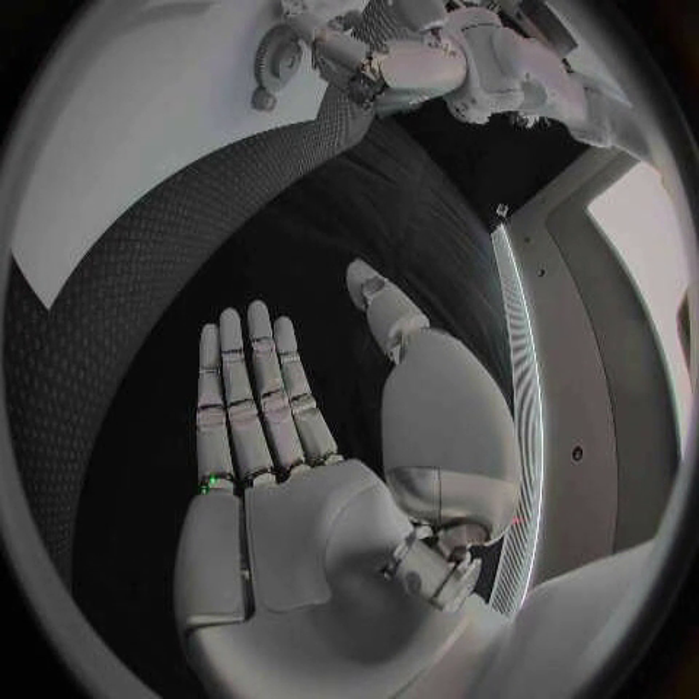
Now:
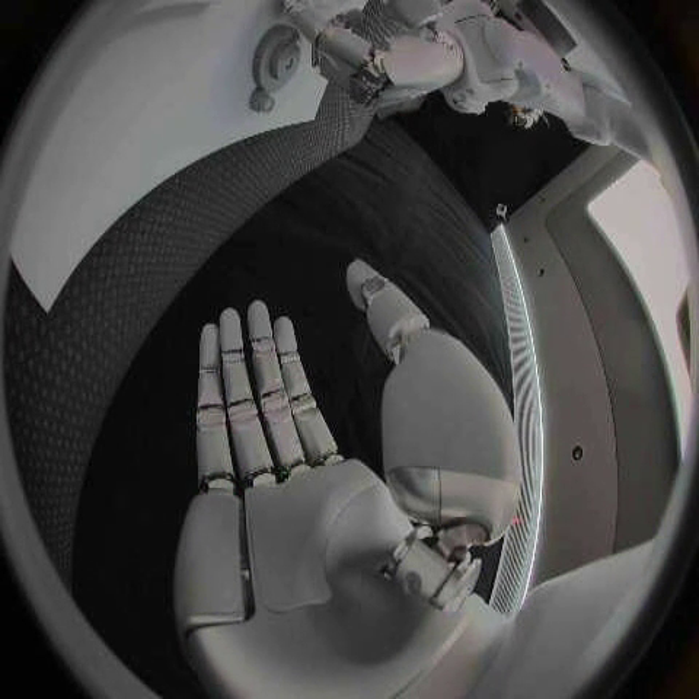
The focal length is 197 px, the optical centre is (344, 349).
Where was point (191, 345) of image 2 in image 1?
[191, 345]
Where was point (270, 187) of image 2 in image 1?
[270, 186]
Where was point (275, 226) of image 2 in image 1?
[276, 225]
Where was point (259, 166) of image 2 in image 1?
[260, 165]
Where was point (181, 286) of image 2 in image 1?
[181, 285]
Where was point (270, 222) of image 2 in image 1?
[270, 221]
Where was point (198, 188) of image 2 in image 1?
[199, 187]
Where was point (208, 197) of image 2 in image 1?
[209, 196]
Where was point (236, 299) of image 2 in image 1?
[236, 298]
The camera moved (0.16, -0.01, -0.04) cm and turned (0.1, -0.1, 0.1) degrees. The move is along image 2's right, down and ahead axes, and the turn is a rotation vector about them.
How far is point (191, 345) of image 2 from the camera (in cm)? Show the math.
Same point in image 1: (191, 345)
Lens distortion: too large to triangulate
Estimated depth ≈ 19.7 cm
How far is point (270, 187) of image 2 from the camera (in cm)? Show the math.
Same point in image 1: (270, 186)
Lens distortion: too large to triangulate
Estimated depth ≈ 27.5 cm
